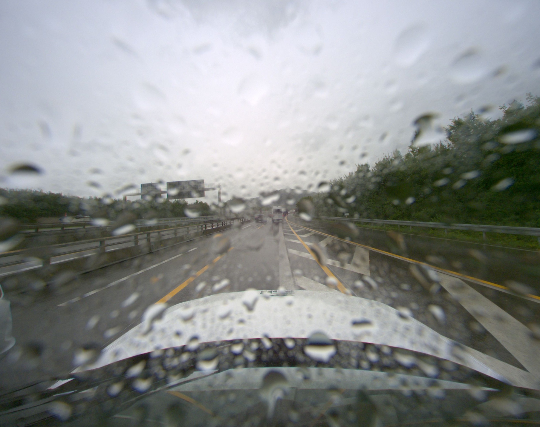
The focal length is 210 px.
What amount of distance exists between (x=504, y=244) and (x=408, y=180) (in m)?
12.4

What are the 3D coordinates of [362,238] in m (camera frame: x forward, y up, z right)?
(25.07, -3.00, 11.26)

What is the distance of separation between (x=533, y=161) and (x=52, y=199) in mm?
58282

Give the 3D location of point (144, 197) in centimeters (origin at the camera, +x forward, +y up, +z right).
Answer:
(5133, 379, -3049)

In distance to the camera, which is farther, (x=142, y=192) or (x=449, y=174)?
(x=142, y=192)

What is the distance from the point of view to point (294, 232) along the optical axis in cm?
1571

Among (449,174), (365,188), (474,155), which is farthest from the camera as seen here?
(365,188)

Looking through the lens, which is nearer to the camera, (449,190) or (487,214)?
(487,214)

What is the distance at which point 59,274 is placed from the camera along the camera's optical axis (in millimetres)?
5035

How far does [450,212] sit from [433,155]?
4.62 metres

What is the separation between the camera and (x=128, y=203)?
6219 centimetres

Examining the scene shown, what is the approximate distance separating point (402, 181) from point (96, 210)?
56.5 metres

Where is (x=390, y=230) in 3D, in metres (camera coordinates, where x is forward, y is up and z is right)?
(16.45, -1.35, 9.68)

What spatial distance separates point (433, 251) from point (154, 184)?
2155 inches

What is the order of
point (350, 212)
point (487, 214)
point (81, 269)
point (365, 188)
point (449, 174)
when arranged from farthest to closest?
point (350, 212) > point (365, 188) > point (449, 174) > point (487, 214) > point (81, 269)

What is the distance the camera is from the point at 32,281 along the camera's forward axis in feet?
15.2

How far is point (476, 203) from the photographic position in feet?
42.9

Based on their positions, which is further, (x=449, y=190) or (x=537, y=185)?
(x=449, y=190)

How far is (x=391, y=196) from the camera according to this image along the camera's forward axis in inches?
878

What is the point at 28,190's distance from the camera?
39234 millimetres

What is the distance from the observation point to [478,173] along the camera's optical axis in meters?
13.3

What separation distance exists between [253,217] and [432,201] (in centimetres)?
3048

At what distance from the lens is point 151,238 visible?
853 centimetres
